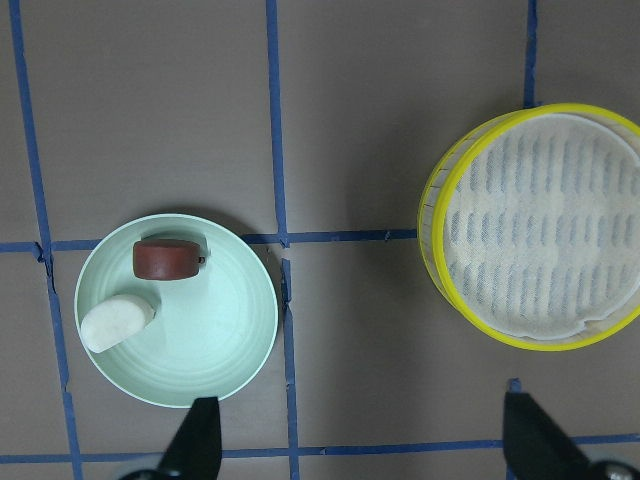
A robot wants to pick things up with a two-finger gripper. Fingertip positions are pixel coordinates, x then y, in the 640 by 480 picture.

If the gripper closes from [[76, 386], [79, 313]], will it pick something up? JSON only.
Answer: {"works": false, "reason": "slips"}

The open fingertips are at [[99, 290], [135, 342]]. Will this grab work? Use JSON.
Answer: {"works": true}

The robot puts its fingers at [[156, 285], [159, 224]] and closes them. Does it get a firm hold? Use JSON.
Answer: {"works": true}

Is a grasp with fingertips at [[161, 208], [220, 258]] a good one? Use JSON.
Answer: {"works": false, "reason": "slips"}

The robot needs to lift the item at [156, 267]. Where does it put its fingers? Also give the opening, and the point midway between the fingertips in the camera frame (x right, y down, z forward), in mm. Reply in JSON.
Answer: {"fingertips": [[172, 284], [173, 227]], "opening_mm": 57, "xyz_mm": [-148, 14, 459]}

